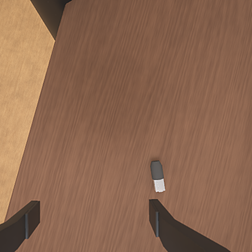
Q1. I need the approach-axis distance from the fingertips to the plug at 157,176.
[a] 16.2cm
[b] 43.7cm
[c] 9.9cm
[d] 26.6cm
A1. c

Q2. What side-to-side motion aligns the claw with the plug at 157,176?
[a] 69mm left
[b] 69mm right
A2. b

